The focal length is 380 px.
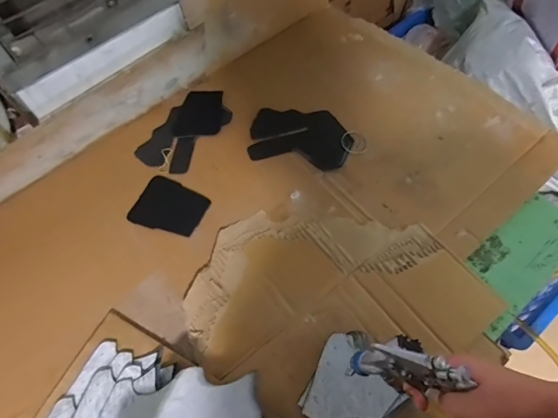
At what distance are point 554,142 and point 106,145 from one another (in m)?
0.857

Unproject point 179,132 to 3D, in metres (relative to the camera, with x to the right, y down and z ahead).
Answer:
(-0.196, -0.150, 0.757)

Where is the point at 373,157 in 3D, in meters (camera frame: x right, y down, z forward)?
(0.167, -0.092, 0.680)

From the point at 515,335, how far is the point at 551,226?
25.3cm

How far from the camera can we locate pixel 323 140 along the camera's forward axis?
2.318 ft

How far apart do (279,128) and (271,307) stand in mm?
338

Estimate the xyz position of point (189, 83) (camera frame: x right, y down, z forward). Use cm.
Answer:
(-18.9, -26.5, 81.1)

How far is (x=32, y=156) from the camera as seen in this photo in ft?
2.083

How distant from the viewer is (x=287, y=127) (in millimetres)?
731

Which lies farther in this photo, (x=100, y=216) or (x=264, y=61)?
(x=264, y=61)

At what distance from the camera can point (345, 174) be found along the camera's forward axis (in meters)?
0.674

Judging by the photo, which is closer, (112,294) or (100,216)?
(112,294)

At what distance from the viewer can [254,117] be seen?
2.452ft

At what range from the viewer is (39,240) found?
69.4 cm

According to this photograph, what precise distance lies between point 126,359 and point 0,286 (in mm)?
285

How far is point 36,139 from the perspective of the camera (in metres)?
0.612

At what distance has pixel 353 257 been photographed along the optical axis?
0.603 metres

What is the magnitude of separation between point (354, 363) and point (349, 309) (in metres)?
0.133

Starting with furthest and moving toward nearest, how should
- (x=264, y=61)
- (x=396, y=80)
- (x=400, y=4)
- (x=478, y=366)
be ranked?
1. (x=400, y=4)
2. (x=264, y=61)
3. (x=396, y=80)
4. (x=478, y=366)

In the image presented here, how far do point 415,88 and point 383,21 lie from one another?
0.628m

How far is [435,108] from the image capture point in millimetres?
715

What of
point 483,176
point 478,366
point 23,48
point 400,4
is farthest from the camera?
point 400,4
